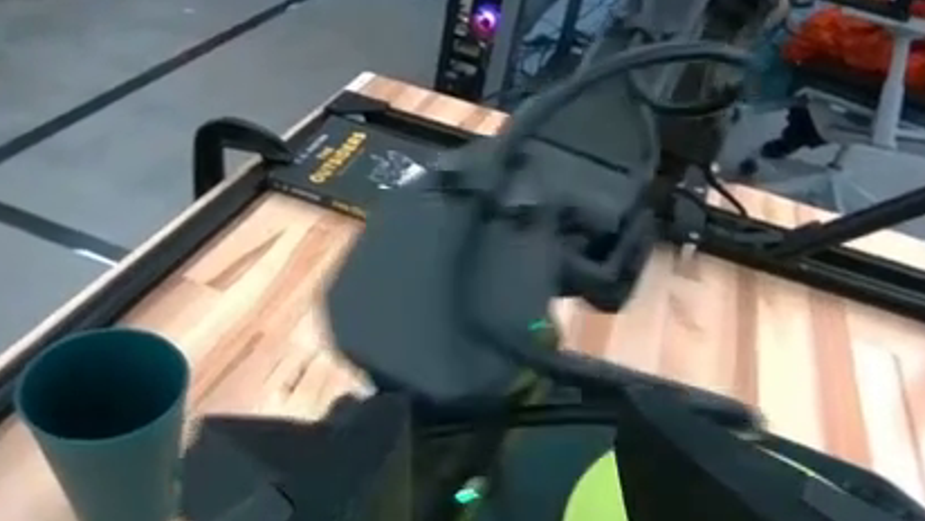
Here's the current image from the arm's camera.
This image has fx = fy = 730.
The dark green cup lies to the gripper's left.
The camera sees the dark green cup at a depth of 0.408 m.
